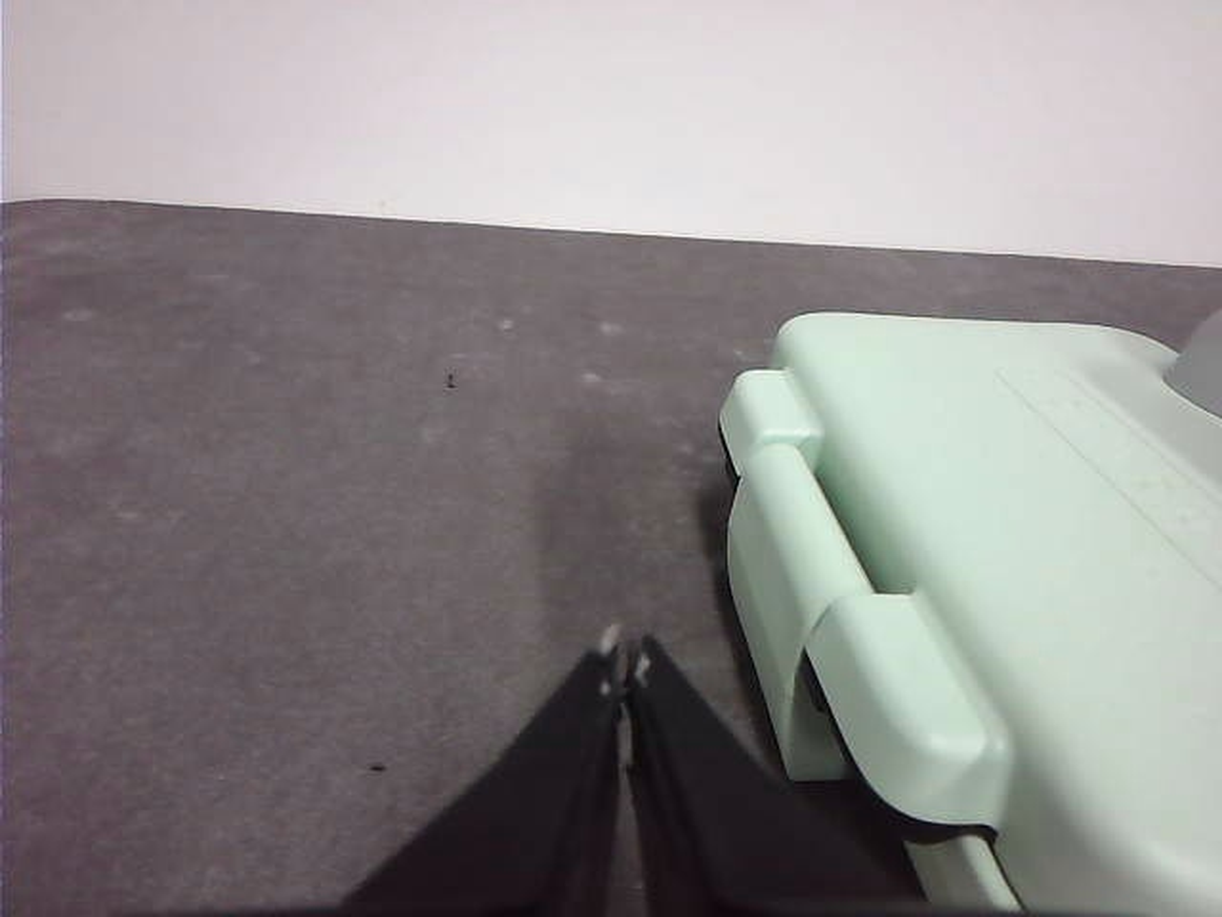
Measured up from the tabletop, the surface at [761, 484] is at 6.9 centimetres.
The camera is 21.3 centimetres above the tabletop.
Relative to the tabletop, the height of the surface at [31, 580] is 0.0 centimetres.
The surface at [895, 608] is 8.0 centimetres above the tabletop.
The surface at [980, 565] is 8.8 centimetres above the tabletop.
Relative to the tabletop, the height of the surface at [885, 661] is 7.9 centimetres.
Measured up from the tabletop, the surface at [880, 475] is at 8.5 centimetres.
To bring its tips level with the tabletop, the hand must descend 12.1 centimetres.
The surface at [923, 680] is 8.0 centimetres above the tabletop.
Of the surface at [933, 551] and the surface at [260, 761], the surface at [933, 551] is higher.
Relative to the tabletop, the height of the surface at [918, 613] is 8.0 centimetres.
